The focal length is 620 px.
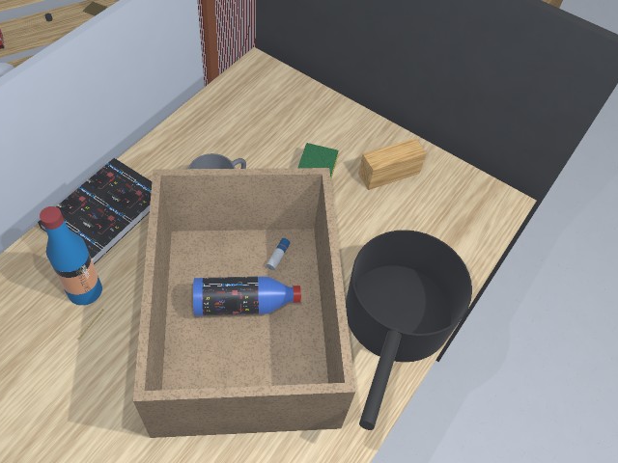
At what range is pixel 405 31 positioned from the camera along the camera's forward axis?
1.233 m

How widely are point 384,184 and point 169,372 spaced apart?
0.572 m

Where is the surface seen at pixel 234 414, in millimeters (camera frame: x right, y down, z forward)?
(-108, 265, 900)

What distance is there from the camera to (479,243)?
1.223m

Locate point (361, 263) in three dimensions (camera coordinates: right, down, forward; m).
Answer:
(0.093, 0.057, 1.107)

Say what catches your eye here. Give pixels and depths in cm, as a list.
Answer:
- pot (405, 300): 113.4 cm
- book (106, 206): 117.9 cm
- bottle (70, 258): 96.9 cm
- block (391, 163): 123.7 cm

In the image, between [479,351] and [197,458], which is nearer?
[197,458]

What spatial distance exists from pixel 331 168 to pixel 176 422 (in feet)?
1.916

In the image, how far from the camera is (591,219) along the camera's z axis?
2428mm

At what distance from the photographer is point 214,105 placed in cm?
137.8

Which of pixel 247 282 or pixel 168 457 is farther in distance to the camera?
pixel 247 282

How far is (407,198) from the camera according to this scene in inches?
50.11

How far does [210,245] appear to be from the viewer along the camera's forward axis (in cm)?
116.9

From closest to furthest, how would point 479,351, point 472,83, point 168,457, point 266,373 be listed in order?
point 168,457, point 266,373, point 472,83, point 479,351

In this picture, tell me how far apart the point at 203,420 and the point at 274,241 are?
1.266ft

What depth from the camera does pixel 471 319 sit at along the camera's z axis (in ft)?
7.023

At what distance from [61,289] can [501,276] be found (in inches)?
63.60

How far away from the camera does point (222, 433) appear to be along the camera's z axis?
0.974m
